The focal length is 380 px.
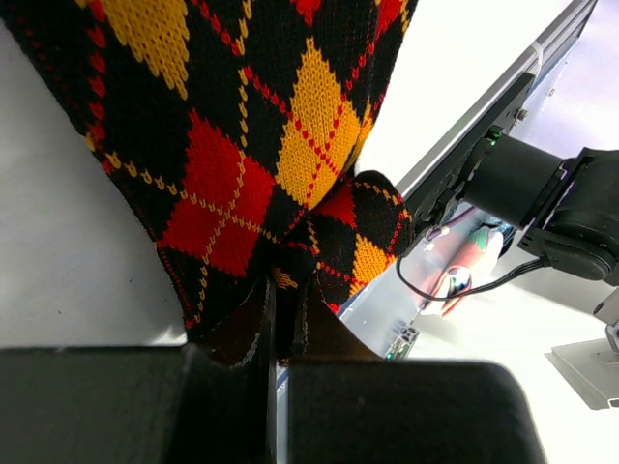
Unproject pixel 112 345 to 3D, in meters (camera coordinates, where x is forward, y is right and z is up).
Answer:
(0.111, -0.058, -0.033)

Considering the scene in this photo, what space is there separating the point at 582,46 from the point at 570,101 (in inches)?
2.78

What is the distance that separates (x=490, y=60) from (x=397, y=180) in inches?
4.19

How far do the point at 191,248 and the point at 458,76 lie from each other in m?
0.19

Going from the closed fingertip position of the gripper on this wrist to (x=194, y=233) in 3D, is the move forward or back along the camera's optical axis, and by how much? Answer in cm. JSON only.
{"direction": "back", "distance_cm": 5.4}

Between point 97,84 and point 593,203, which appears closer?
point 97,84

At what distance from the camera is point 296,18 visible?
0.08 m

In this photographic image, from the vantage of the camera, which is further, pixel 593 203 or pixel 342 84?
pixel 593 203

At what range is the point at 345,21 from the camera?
0.292 ft

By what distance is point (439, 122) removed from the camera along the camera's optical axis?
235 millimetres

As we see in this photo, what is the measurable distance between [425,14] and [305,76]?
0.09 metres

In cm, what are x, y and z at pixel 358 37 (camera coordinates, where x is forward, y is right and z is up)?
(9.4, 1.3, 4.9)

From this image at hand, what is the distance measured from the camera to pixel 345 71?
0.10 m

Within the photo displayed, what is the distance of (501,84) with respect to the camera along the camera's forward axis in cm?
30.3

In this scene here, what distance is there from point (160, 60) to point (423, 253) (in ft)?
1.29

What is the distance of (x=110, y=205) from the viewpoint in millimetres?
86

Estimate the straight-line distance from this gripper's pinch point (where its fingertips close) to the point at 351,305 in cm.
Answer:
14.9

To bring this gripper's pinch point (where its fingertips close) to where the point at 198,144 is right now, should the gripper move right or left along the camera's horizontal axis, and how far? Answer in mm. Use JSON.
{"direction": "left", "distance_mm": 18}

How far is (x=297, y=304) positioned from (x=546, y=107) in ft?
1.92

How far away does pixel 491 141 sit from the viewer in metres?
0.30

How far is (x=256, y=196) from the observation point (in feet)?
0.35

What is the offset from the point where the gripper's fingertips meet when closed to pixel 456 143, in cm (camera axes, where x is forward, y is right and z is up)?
(13.4, 11.7, 8.6)

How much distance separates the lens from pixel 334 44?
9.1 centimetres

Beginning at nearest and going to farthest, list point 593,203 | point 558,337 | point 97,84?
1. point 97,84
2. point 593,203
3. point 558,337

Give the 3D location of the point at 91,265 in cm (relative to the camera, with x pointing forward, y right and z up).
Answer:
(9.0, -5.2, -0.7)

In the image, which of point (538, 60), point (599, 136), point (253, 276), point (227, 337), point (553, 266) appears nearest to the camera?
point (227, 337)

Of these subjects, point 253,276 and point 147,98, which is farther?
point 253,276
